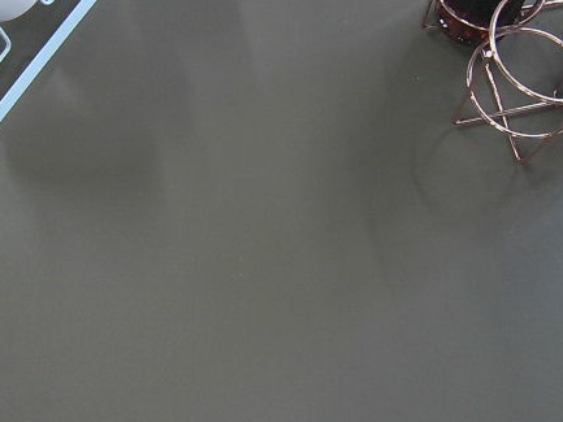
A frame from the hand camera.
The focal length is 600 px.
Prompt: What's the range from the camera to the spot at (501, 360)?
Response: approx. 0.408 meters

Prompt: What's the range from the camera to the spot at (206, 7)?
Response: approx. 0.498 meters

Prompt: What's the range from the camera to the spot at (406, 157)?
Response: approx. 0.449 meters

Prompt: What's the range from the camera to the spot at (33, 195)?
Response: approx. 0.476 meters

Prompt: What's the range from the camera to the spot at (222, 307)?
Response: approx. 0.439 meters

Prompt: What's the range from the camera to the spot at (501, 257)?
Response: approx. 0.424 meters

